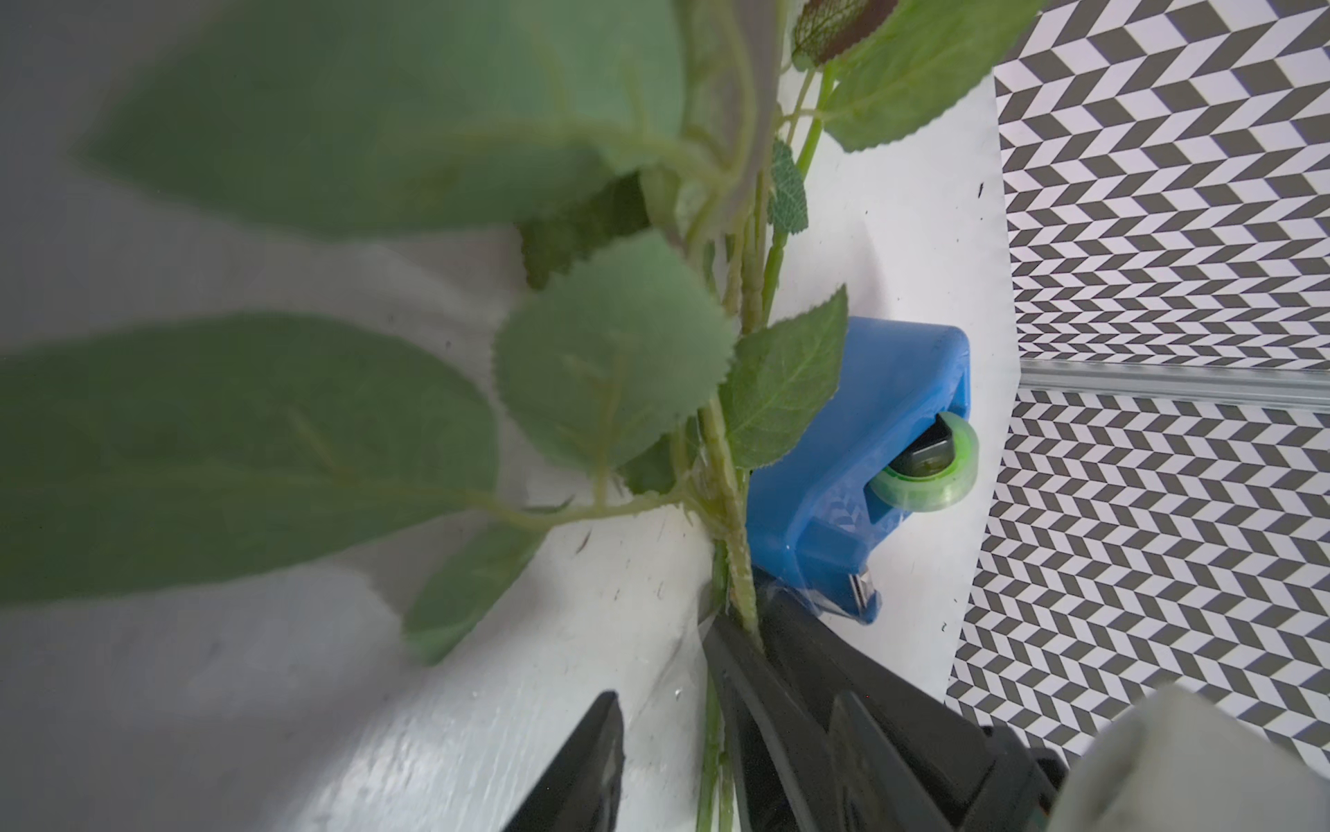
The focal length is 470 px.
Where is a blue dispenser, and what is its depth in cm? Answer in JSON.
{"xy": [819, 518], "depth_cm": 15.4}
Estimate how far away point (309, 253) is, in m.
0.07
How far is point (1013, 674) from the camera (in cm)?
62.4
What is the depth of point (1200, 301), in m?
0.45
